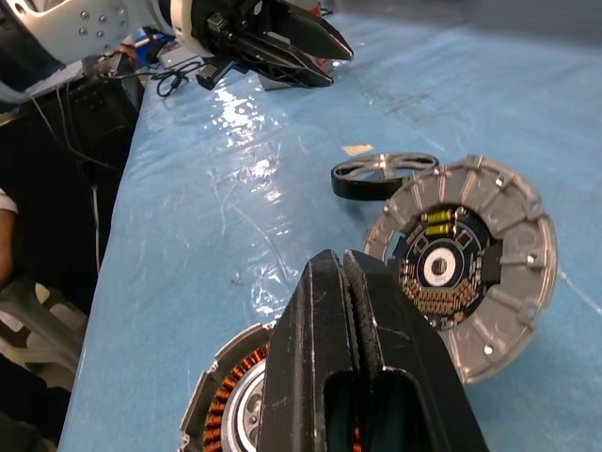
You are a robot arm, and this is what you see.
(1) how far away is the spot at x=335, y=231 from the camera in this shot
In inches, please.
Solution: 11.6 inches
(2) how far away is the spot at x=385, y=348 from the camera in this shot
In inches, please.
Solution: 2.5 inches
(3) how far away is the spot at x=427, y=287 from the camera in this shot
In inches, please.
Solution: 6.2 inches
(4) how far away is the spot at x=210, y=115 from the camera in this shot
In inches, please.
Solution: 24.9 inches
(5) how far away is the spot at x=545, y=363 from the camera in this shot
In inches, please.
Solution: 6.7 inches
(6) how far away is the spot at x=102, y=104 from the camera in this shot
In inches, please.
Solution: 31.4 inches
